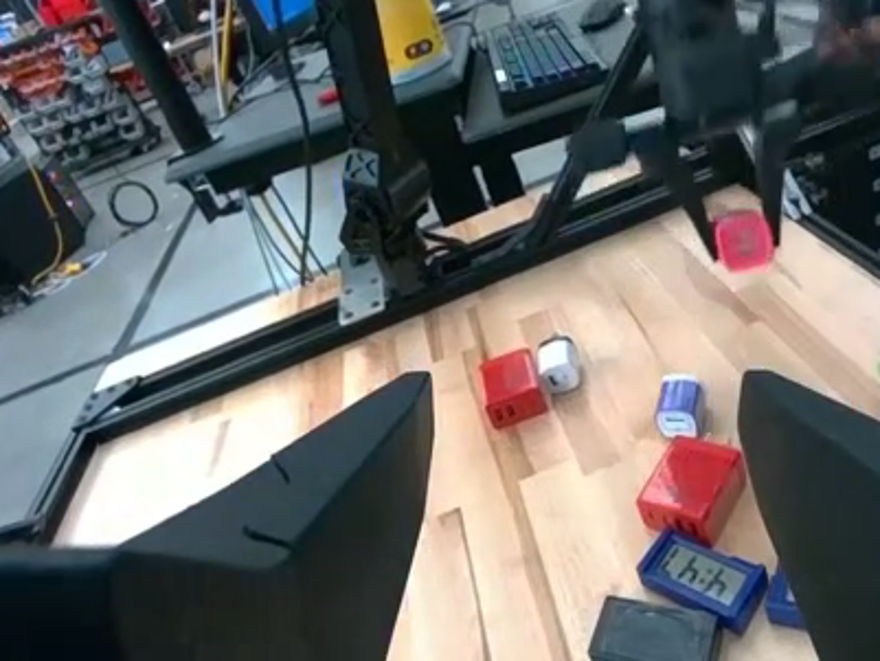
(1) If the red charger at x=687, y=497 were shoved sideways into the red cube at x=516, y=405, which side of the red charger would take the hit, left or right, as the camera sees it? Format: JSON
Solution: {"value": "left"}
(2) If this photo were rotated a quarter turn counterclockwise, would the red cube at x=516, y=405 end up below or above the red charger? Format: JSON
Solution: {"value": "below"}
